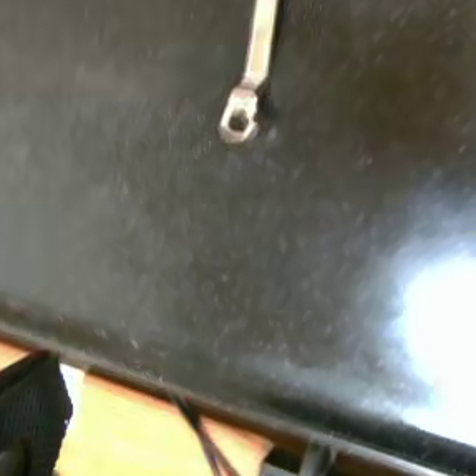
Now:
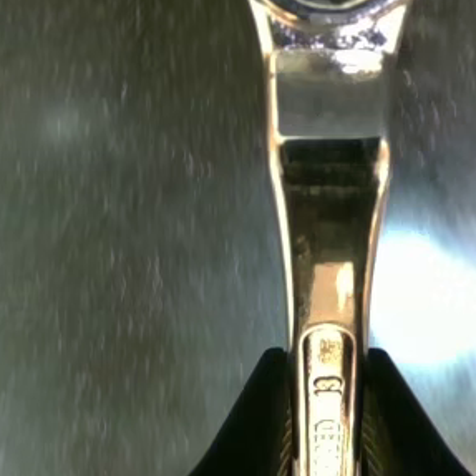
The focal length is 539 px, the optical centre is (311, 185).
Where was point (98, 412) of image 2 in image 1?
[88, 101]
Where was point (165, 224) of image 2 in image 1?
out of view
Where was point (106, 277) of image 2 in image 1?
out of view
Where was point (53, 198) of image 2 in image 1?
out of view
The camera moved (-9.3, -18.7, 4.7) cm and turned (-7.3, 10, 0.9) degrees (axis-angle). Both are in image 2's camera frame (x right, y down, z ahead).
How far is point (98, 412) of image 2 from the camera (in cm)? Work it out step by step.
Match in image 1: (88, 101)
Lens distortion: small
With the camera's turn undone = (88, 101) rotated by (7.3, -10, -0.9) degrees = (-43, 22)
Shift in y = 22 - 412 = -390 px
Pixels from centre = 22 - 185 = -163 px
Depth = (focal length * move down - pixels from centre * move ahead) / shift = (539 * (-18.7) - (-163) * 4.7) / (-390) = (-10079.3 - (-766.1)) / (-390) = -9313.2 / (-390) = 23.9 cm
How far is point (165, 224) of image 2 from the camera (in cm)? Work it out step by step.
Match in image 1: out of view, so can't triangulate
Depth ~ 21.7 cm
